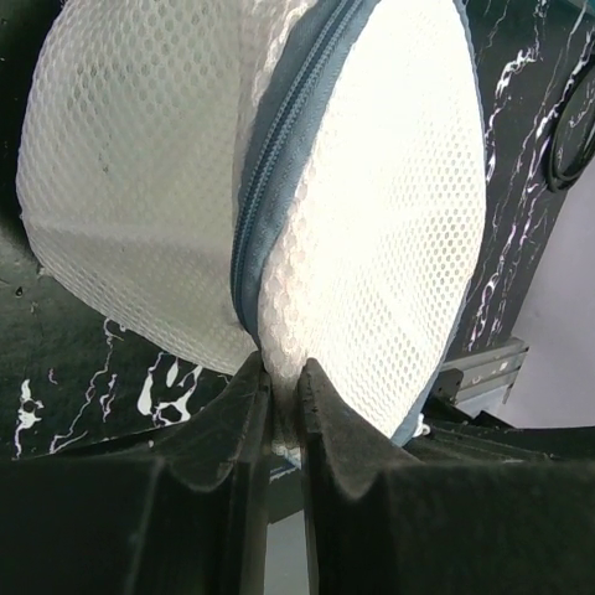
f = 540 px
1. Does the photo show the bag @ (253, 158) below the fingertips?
no
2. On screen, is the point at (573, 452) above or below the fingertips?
below
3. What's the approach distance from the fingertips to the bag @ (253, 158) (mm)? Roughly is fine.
roughly 17 mm
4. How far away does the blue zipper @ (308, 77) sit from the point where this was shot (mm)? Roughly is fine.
roughly 112 mm
